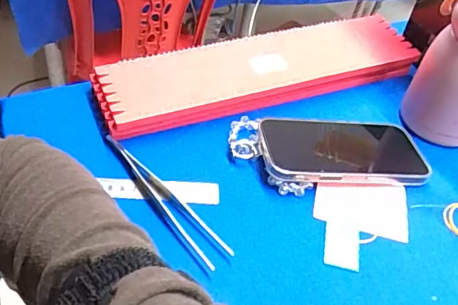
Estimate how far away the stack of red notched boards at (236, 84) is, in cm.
51.2
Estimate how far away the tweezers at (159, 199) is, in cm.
40.4
